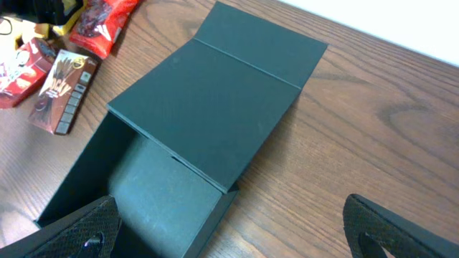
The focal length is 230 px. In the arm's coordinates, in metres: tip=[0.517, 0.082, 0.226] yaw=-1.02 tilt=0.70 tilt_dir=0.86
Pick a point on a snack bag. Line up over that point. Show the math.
Snack bag: pixel (96, 31)
Spot straight below the gripper: (269, 192)
Error right in the image ≈ -0.295 m
Error up in the image ≈ 0.274 m
Image right, in the arm's axes = (cos(yaw), sin(yaw)) = (cos(-1.02), sin(-1.02)) = (0.523, -0.852)
Image up, in the arm's axes = (-sin(yaw), cos(yaw)) = (0.852, 0.523)
Move = error right × image right + error up × image up = -0.295 × (0.523, -0.852) + 0.274 × (0.852, 0.523) = (0.079, 0.395) m
New position = tip + move = (0.517, 0.082) + (0.079, 0.395) = (0.596, 0.477) m
Distance to move = √(0.079² + 0.395²) = 0.403 m
Lined up to begin with (within 0.02 m)? 0.403 ≥ 0.02, so no
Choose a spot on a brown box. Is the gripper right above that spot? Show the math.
Brown box: pixel (64, 88)
Spot straight below the gripper: (269, 192)
Error right in the image ≈ -0.347 m
Error up in the image ≈ 0.169 m
Image right, in the arm's axes = (cos(yaw), sin(yaw)) = (cos(-1.02), sin(-1.02)) = (0.523, -0.852)
Image up, in the arm's axes = (-sin(yaw), cos(yaw)) = (0.852, 0.523)
Move = error right × image right + error up × image up = -0.347 × (0.523, -0.852) + 0.169 × (0.852, 0.523) = (-0.037, 0.384) m
New position = tip + move = (0.517, 0.082) + (-0.037, 0.384) = (0.480, 0.466) m
Distance to move = √((-0.037)² + 0.384²) = 0.386 m
Lined up (within 0.02 m)? 0.386 ≥ 0.02, so no
